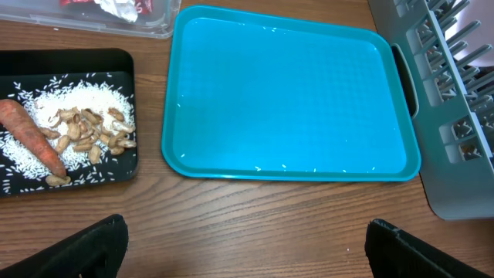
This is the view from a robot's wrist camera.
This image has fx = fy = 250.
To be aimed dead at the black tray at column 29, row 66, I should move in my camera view up.
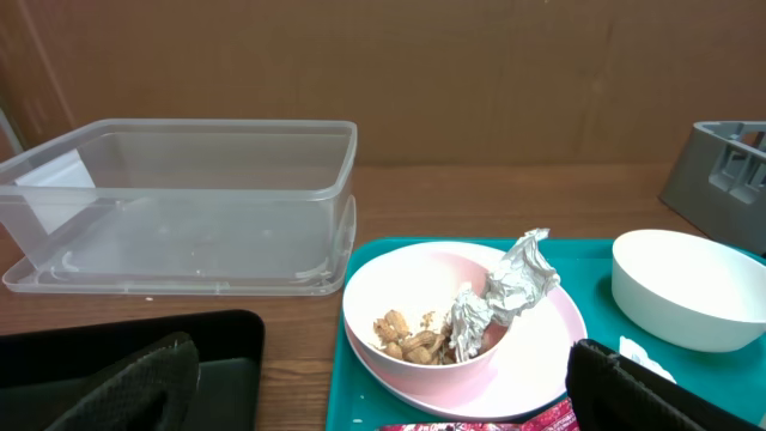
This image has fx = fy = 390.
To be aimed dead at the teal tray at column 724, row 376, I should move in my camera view down.
